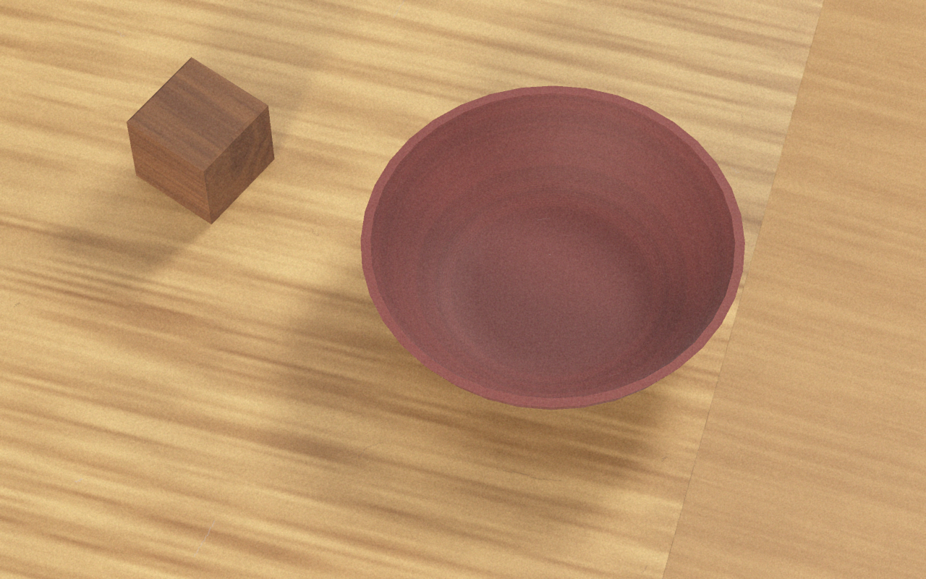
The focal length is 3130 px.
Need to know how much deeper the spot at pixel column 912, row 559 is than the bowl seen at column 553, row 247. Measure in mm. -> 827 mm farther.
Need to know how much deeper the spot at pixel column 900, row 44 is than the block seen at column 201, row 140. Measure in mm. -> 1035 mm farther.
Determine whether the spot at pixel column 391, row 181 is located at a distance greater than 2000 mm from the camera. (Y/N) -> N
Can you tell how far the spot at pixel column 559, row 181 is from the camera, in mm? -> 994 mm or so.
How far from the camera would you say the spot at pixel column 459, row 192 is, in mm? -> Roughly 988 mm.
